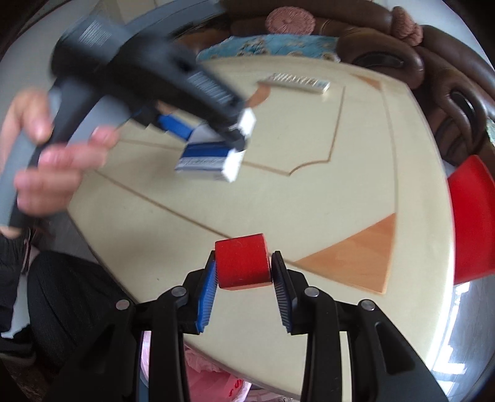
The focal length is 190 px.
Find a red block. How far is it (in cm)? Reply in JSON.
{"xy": [243, 260], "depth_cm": 10.7}
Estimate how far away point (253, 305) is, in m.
0.159
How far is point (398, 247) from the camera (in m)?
0.155
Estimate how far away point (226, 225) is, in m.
0.208
